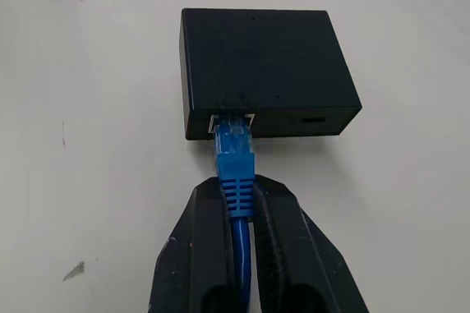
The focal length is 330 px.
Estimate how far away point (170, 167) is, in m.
0.123
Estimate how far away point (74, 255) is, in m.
0.104
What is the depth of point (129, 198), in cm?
11.5
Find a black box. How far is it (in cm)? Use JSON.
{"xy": [264, 67], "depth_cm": 10.0}
